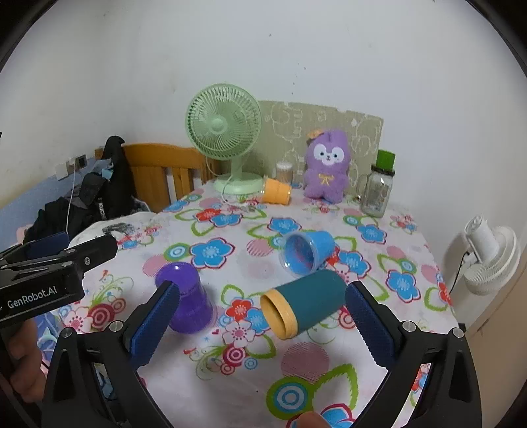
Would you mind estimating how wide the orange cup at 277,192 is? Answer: 7.1 centimeters, roughly.
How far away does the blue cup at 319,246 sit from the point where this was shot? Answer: That's 30.5 centimeters.
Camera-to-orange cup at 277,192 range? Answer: I'd say 52.0 centimeters.
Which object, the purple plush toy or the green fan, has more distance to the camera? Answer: Looks like the purple plush toy.
